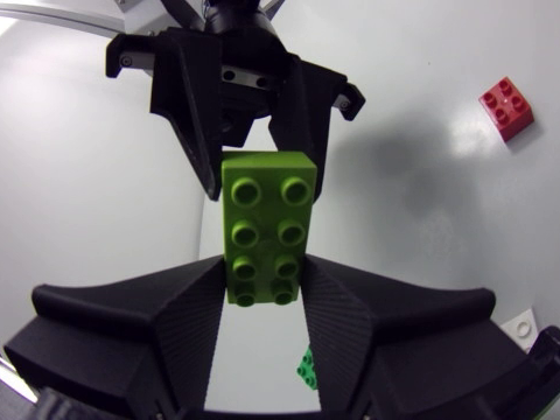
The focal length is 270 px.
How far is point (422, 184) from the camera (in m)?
0.184
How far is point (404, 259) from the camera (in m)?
0.182
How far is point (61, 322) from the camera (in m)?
0.036
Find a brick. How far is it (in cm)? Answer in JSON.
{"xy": [268, 235], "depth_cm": 9.7}
